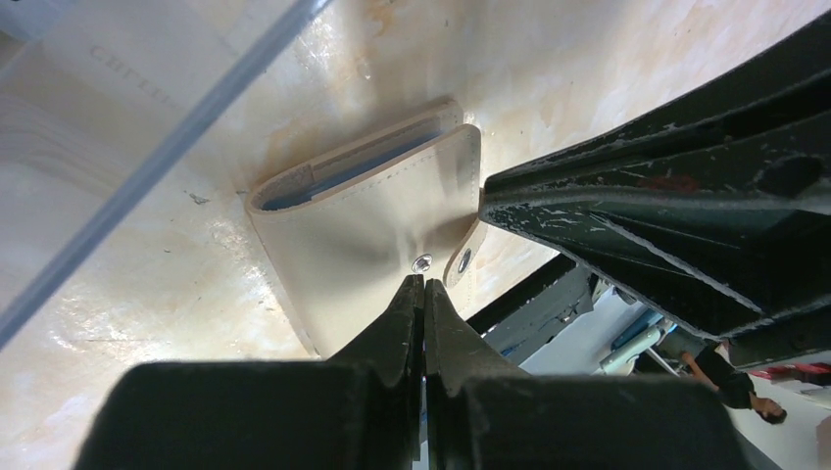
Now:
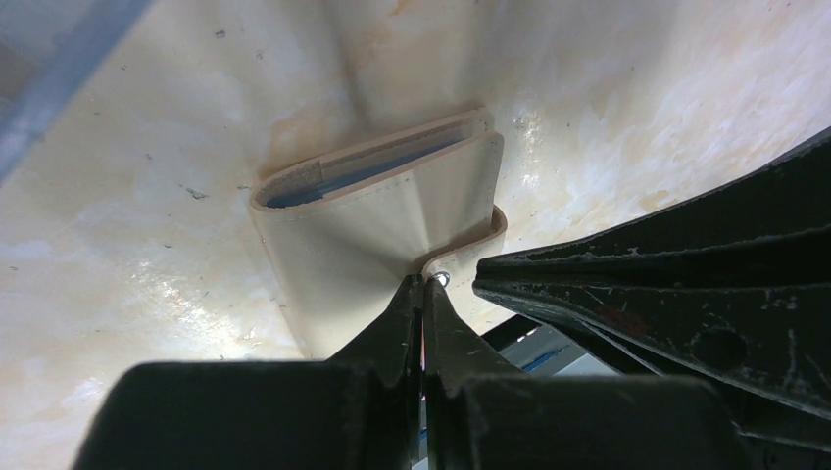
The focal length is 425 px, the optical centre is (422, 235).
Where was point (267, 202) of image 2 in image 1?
[262, 205]
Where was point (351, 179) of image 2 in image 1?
[339, 182]
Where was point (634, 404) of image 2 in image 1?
on the gripper
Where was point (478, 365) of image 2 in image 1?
on the gripper
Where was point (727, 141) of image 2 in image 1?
hidden
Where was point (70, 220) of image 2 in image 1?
[77, 227]
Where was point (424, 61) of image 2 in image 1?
[403, 75]
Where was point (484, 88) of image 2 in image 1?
[452, 99]
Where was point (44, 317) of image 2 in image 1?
[41, 328]
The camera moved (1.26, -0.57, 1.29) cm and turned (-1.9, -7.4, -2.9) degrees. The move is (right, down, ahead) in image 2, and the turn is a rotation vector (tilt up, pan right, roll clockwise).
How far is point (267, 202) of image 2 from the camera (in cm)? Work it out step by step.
In image 1: (262, 205)
Lens distortion: small
Without the rotation = (262, 205) rotated by (1.9, 7.4, 2.9) degrees = (324, 186)
Shift in x = 324 − 267 = 57 px
Pixels from centre = 324 − 422 = -98 px
Depth = (focal length × move right − pixels from centre × move ahead) ÷ shift = (425 × 1.26 − (-98) × 1.29) ÷ 57 = (535.5 − (-126.42)) ÷ 57 = 661.92 ÷ 57 = 11.6 cm
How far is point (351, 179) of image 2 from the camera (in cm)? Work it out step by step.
In image 1: (339, 182)
Lens distortion: small
Without the rotation = (339, 182) rotated by (1.9, 7.4, 2.9) degrees = (398, 166)
Shift in x = 398 − 351 = 47 px
Pixels from centre = 398 − 422 = -24 px
Depth = (focal length × move right − pixels from centre × move ahead) ÷ shift = (425 × 1.26 − (-24) × 1.29) ÷ 47 = (535.5 − (-30.96)) ÷ 47 = 566.46 ÷ 47 = 12.1 cm
